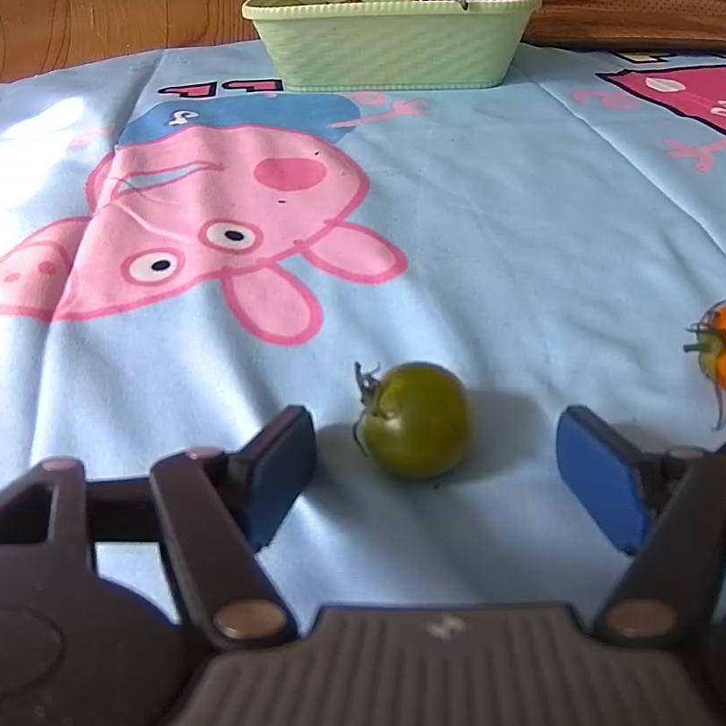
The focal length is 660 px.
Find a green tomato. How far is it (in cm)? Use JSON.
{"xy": [411, 428], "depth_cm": 14.4}
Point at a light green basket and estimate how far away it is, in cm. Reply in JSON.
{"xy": [386, 41], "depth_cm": 34.5}
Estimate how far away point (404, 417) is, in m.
0.145
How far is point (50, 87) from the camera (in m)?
0.395
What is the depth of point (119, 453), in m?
0.152
